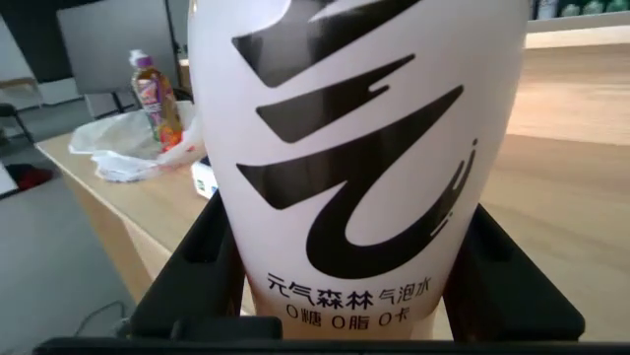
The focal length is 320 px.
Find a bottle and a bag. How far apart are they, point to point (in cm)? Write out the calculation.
Bottle: at (150, 82), depth ≈ 67.3 cm
Bag: at (114, 138), depth ≈ 82.3 cm
Gap in the image plane ≈ 19.5 cm
Depth gap = 82.3 − 67.3 = 15.0 cm
Total distance = √(gap in the image plane² + depth gap²) = √(19.5² + 15.0²) = 24.6 cm
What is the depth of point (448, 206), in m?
0.067
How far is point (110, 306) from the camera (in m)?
1.700
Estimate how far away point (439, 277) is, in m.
0.081
